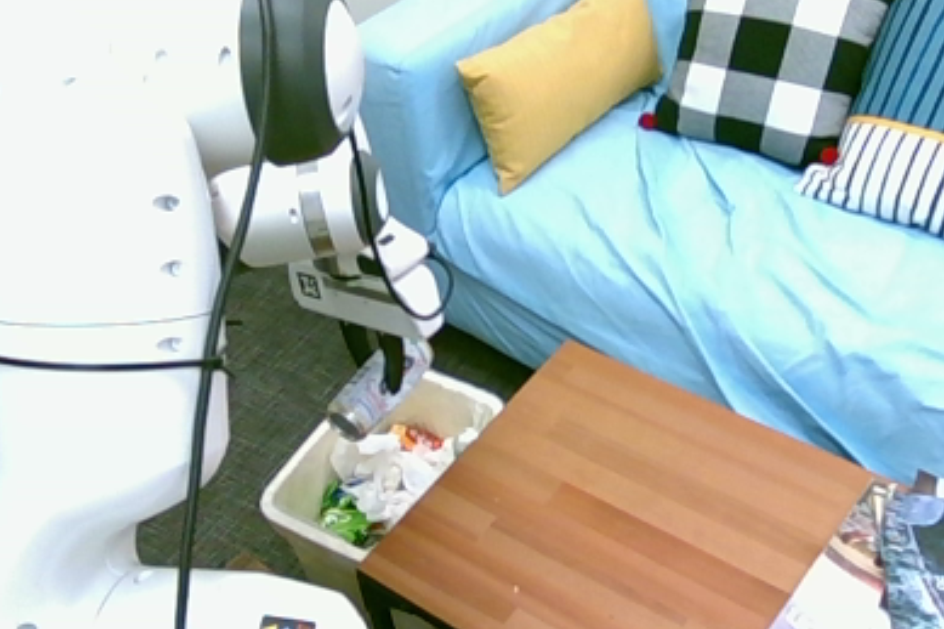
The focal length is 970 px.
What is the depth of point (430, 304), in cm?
102.9
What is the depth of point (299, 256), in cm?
91.0
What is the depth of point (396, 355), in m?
1.111
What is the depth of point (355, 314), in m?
1.076
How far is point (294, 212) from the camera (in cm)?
87.6
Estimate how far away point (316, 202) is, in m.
0.876
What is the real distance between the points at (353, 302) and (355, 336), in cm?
5.7
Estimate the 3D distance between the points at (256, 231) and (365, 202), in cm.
10.1
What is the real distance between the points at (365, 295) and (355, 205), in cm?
17.9
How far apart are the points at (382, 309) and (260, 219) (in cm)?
19.9
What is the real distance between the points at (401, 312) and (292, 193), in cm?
19.4
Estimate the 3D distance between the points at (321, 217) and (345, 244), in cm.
3.7
